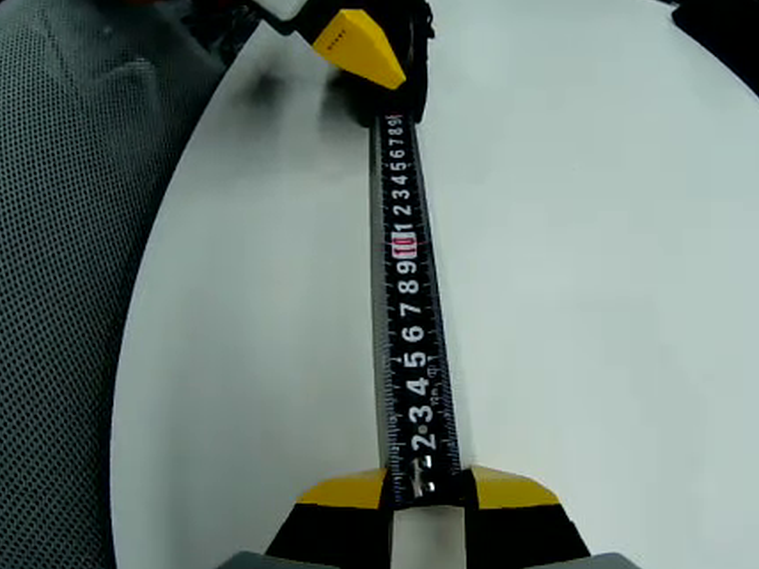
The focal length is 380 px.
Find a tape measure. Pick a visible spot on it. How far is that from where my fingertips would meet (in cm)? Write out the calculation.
Where the fingertips would meet: pixel (428, 465), depth ≈ 12.5 cm
Tape measure: pixel (415, 397), depth ≈ 12.5 cm
Ahead = object depth - fingertip depth = 12.5 - 12.5 = 0.0 cm
Right of the fingertips ≈ -0.4 cm
Down from the fingertips ≈ -2.6 cm
Total distance = √(ahead² + right² + down²) = √(0.0² + (-0.4)² + (-2.6)²) = 2.6 cm
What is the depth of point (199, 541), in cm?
11.1
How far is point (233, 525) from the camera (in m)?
0.12
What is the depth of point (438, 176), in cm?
19.0
